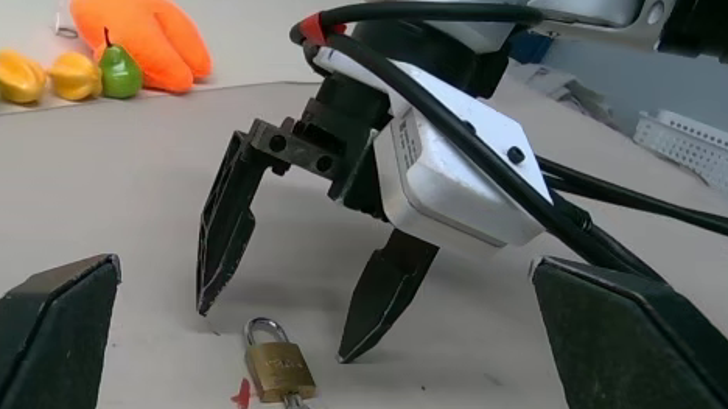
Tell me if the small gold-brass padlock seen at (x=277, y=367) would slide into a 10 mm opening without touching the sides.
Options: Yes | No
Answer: No
